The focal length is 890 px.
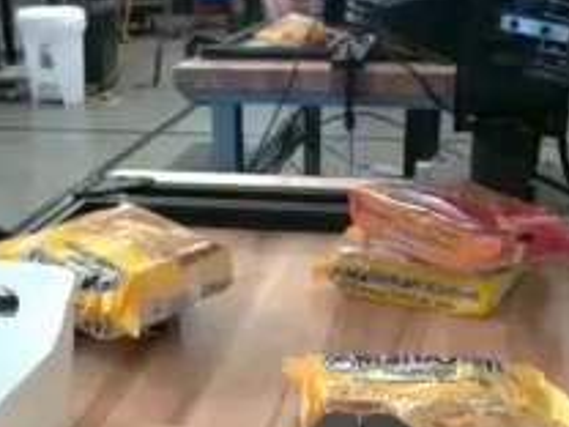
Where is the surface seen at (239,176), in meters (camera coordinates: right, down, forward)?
(-0.045, -0.035, 0.900)

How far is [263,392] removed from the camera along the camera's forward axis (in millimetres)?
496

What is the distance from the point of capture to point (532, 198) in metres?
0.729

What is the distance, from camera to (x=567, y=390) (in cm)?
49.6

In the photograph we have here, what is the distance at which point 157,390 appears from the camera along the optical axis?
19.68 inches

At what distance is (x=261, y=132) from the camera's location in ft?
7.161

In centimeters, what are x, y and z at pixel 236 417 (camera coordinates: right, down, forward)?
(-2.6, 11.0, 47.1)

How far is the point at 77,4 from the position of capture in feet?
19.358

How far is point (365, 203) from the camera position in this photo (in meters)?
0.610

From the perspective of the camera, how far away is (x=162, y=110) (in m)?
5.603

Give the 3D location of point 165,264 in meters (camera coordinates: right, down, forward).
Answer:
(-0.071, 0.031, 0.530)

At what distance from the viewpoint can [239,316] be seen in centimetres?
60.1
